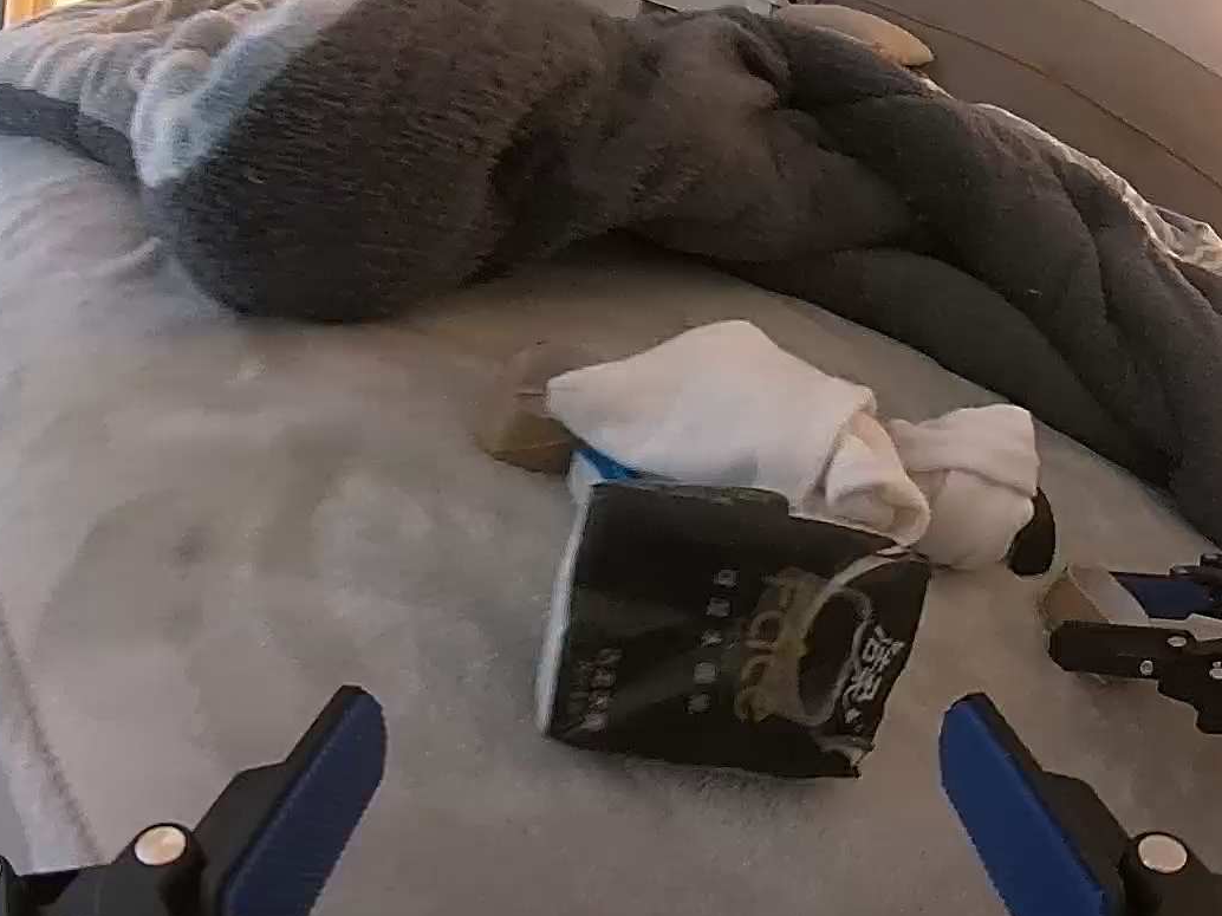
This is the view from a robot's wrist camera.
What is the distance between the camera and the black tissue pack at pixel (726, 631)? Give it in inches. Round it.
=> Approximately 6 inches
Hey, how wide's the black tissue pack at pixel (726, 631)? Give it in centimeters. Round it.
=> Approximately 7 centimeters
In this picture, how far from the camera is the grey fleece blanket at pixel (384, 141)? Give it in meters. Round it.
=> Approximately 0.19 meters
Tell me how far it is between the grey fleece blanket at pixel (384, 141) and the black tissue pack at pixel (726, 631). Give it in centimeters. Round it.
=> Approximately 17 centimeters
